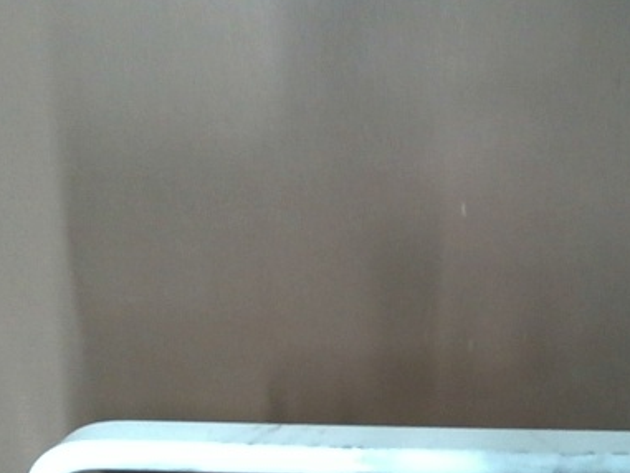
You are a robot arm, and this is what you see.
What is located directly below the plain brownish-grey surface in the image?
A white, round-cornered edge

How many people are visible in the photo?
There are no people visible in the photo.

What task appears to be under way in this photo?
No particular task can be identified from this view.

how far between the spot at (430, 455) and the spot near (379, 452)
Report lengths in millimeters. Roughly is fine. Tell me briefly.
approx 12 mm

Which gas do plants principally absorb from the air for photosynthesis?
Carbon dioxide

